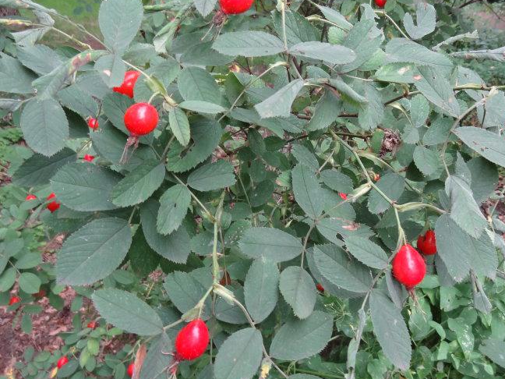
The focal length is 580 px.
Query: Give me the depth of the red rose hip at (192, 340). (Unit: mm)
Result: 266 mm from the camera.
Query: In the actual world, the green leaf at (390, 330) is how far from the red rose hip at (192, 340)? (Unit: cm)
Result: Roughly 9.4 cm.
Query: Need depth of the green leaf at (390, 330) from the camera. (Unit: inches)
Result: It's roughly 10.9 in from the lens.
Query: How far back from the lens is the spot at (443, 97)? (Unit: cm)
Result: The spot at (443, 97) sits about 30.4 cm away.
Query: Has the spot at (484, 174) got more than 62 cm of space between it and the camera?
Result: No
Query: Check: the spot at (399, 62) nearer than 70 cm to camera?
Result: Yes
